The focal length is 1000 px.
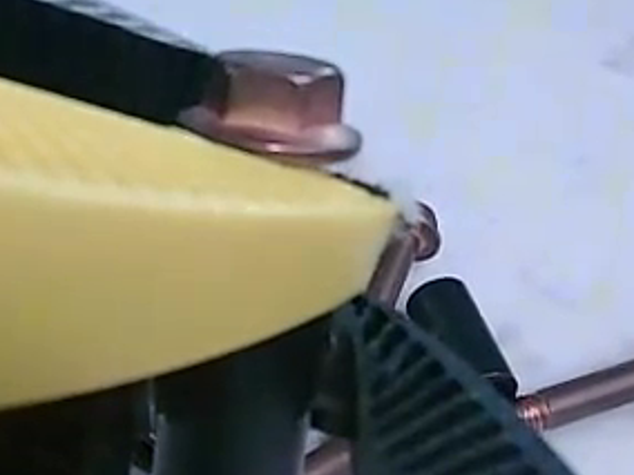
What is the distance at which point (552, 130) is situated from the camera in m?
0.351

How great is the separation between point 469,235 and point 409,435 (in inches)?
8.37

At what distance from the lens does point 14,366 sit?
7.9 centimetres

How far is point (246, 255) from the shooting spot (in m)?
0.096

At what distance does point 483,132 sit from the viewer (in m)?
0.350

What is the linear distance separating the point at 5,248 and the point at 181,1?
362mm

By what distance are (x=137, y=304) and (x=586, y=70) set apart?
0.321 m

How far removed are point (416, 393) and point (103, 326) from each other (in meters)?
0.039

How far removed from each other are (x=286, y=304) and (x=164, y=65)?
0.045 m

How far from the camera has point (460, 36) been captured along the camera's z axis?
0.396 metres

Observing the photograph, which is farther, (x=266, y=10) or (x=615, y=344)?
(x=266, y=10)

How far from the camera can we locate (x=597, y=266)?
30.1 centimetres

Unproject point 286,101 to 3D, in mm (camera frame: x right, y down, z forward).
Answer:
(-3, -16, 114)

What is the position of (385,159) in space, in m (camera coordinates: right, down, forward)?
(0.023, -0.026, 0.339)

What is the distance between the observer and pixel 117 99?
131 millimetres

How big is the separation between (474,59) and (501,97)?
0.089 ft

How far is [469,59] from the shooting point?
0.385 metres

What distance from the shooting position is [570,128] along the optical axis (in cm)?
35.2

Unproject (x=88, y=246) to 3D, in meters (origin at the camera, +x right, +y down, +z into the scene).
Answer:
(-0.019, 0.001, 0.081)
